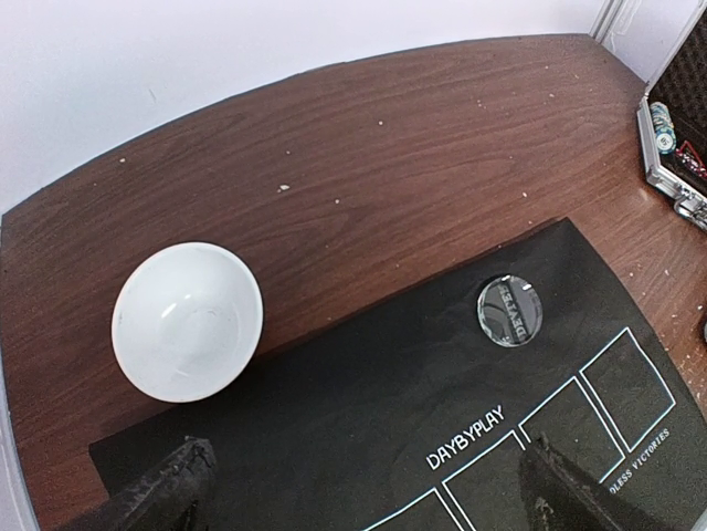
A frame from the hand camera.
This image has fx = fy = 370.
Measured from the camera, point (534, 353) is 28.8 cm away.
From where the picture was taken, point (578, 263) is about 32.3 cm away.
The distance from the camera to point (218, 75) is 38.2 cm.
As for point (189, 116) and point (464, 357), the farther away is point (189, 116).
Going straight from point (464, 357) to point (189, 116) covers 41.0 cm.
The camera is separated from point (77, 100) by 30.2 cm.
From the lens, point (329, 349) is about 28.2 cm away.
